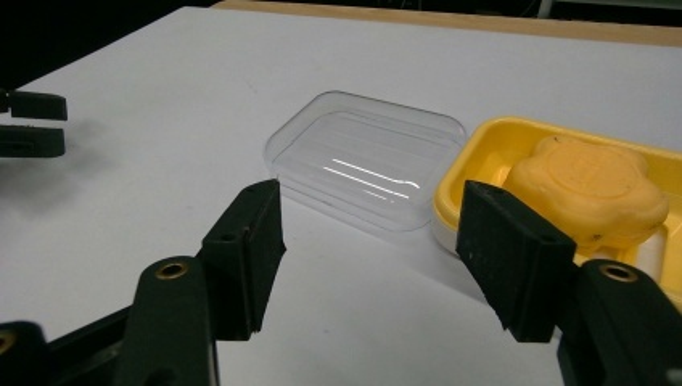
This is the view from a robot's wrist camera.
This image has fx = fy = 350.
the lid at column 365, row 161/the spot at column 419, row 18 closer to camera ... lid at column 365, row 161
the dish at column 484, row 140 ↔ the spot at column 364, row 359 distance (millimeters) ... 141
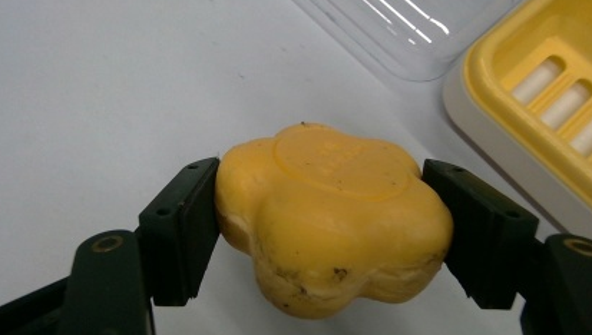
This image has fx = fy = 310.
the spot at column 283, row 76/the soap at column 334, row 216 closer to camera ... soap at column 334, row 216
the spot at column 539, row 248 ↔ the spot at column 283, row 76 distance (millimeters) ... 131
